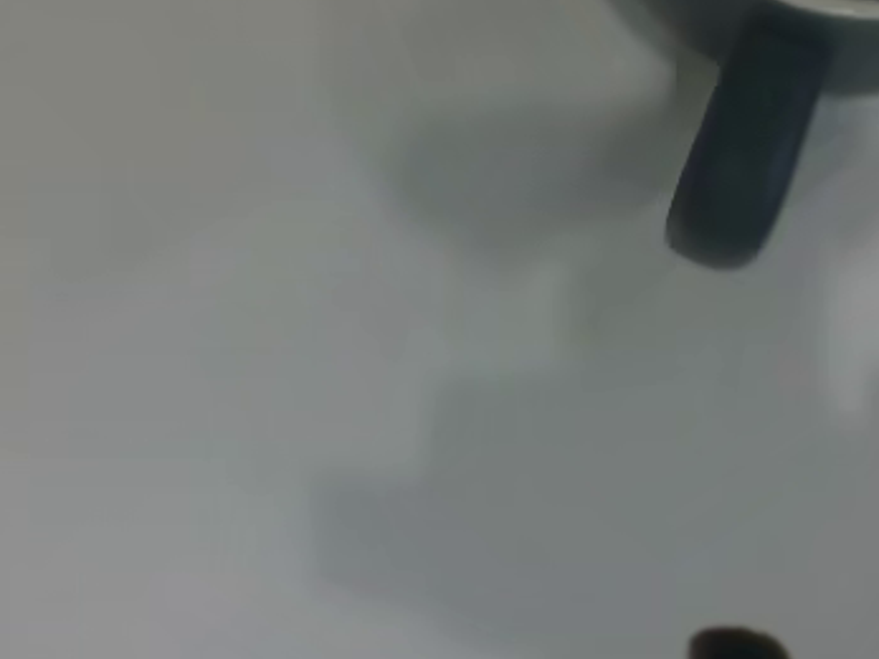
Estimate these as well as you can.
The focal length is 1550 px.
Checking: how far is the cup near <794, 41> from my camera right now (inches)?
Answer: Roughly 8.9 in.
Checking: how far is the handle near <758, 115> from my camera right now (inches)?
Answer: Roughly 8.9 in.
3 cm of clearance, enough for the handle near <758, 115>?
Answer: yes
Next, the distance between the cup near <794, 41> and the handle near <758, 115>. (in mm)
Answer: Roughly 12 mm in a straight line.
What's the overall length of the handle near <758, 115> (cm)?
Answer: My estimate is 3.5 cm.
